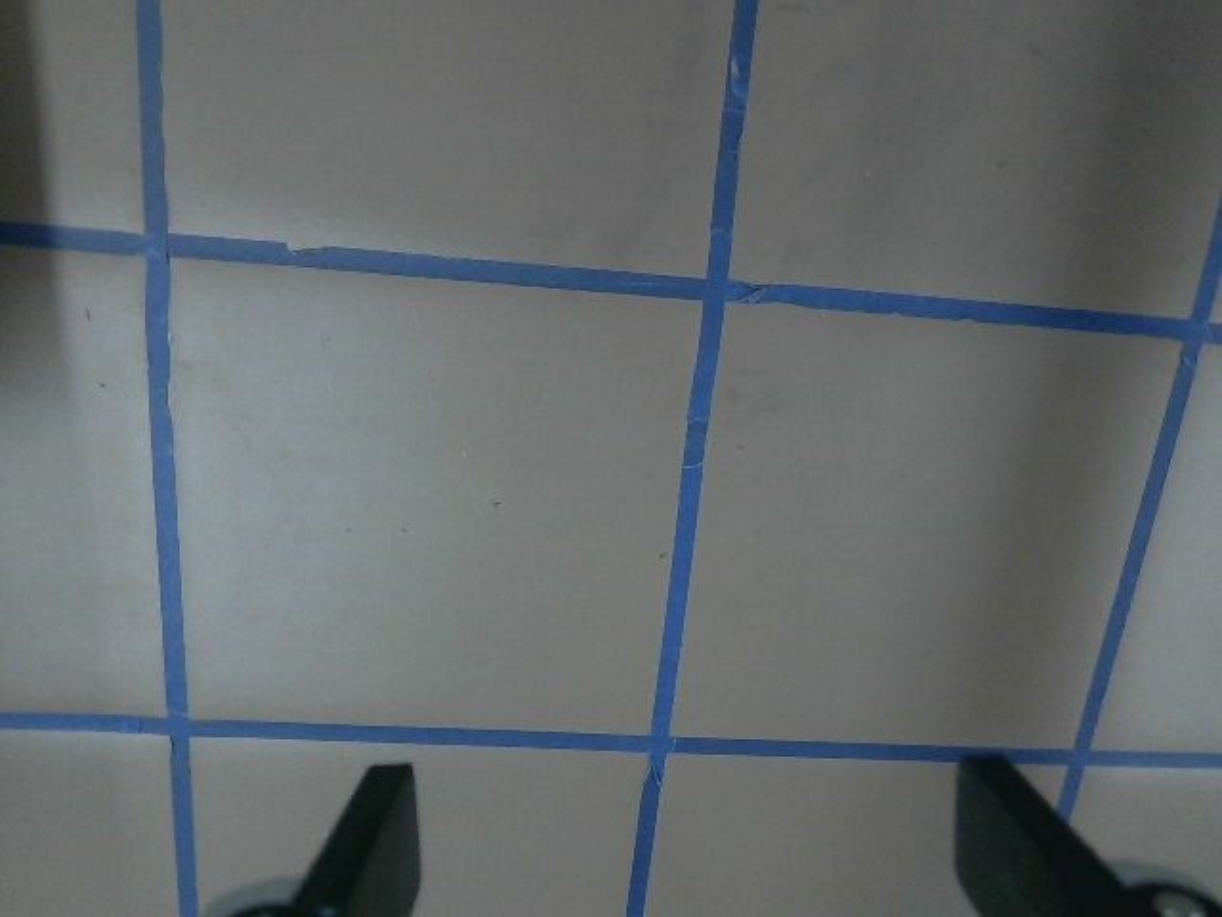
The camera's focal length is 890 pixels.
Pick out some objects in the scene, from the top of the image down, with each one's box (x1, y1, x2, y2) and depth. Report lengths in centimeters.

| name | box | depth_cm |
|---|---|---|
| blue tape | [626, 0, 758, 917] | 38.7 |
| blue tape | [136, 0, 199, 917] | 37.0 |
| blue tape | [0, 222, 143, 256] | 38.9 |
| blue tape | [170, 235, 705, 300] | 39.6 |
| blue tape | [733, 285, 1197, 340] | 42.4 |
| blue tape | [0, 713, 170, 736] | 45.3 |
| blue tape | [672, 737, 1071, 764] | 48.6 |
| blue tape | [1086, 751, 1222, 770] | 50.9 |

